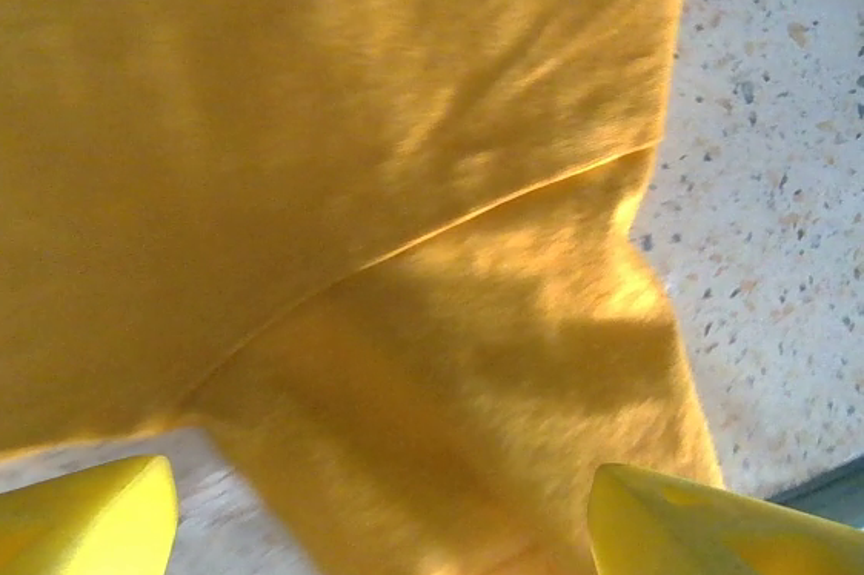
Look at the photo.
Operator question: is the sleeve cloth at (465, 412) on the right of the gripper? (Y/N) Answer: Y
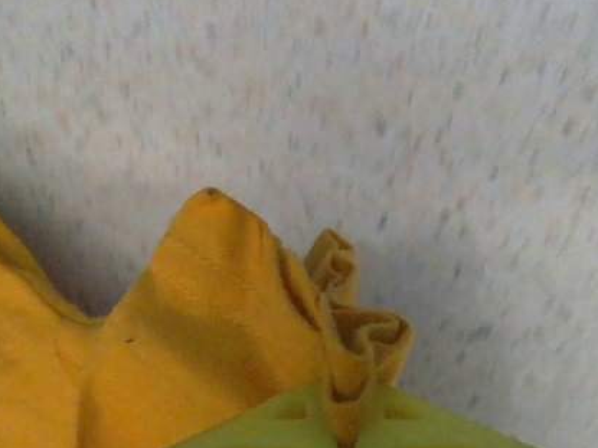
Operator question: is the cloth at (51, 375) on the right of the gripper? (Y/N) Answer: N
